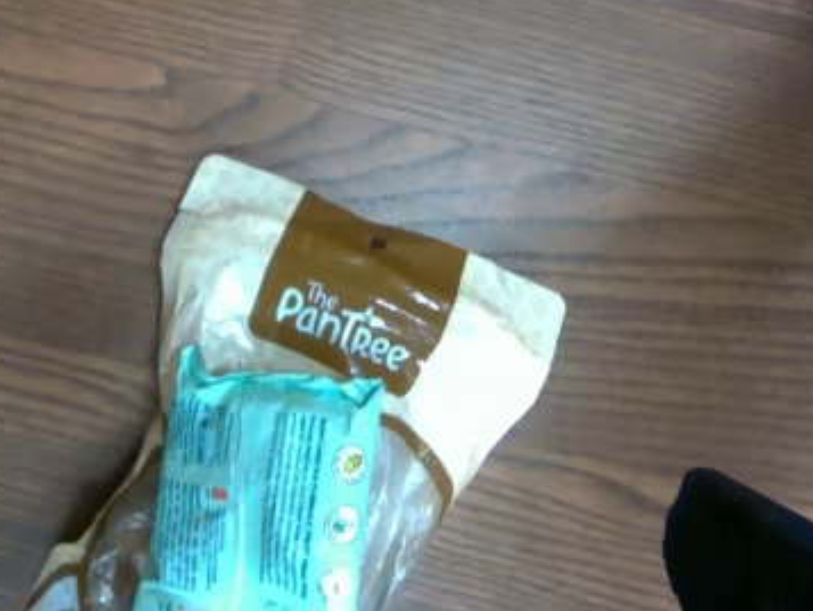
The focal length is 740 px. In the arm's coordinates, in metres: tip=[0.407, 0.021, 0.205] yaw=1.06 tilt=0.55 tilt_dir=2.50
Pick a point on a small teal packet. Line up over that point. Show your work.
Small teal packet: at (253, 577)
Going straight down, the gripper lands at: (258, 383)
Error right in the image ≈ 0.000 m
Error up in the image ≈ -0.065 m
Image right, in the arm's axes = (cos(yaw), sin(yaw)) = (cos(1.06), sin(1.06)) = (0.489, 0.872)
Image up, in the arm's axes = (-sin(yaw), cos(yaw)) = (-0.872, 0.489)
Move = error right · image right + error up · image up = 0.000 · (0.489, 0.872) + (-0.065) · (-0.872, 0.489) = (0.057, -0.032) m
Target = tip + move = (0.407, 0.021) + (0.057, -0.032) = (0.464, -0.011) m
Length of the move = √(0.057² + (-0.032)²) = 0.065 m
Lined up before moving (within 0.02 m)? 0.065 ≥ 0.02, so no
